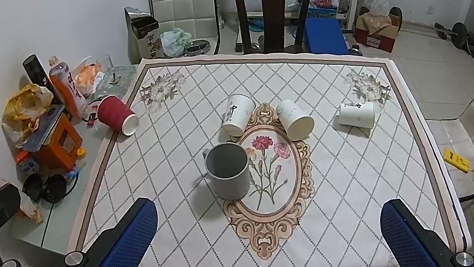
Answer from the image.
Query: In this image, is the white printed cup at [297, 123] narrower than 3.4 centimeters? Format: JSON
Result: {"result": false}
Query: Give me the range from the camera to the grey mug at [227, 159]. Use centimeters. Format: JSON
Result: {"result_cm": 52.6}
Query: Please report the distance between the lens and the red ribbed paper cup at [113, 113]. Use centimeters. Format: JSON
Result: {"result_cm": 62.8}
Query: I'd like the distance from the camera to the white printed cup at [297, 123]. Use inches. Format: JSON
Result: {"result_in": 24.4}
